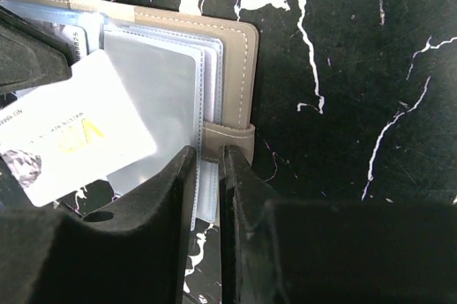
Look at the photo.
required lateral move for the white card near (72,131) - left
